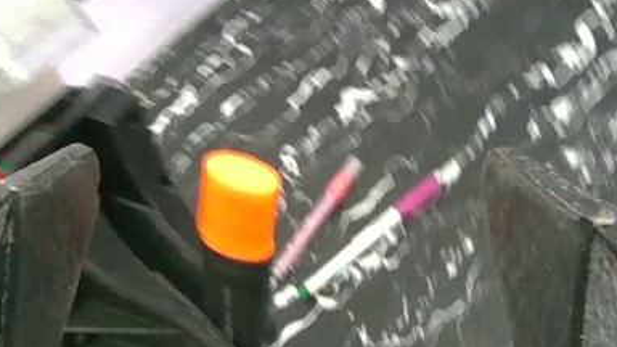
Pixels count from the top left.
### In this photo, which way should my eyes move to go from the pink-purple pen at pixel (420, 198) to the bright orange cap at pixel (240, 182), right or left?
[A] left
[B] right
A

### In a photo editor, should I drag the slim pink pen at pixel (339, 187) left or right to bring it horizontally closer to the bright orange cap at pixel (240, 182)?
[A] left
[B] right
A

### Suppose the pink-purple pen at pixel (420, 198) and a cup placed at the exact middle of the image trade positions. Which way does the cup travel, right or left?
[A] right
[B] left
A

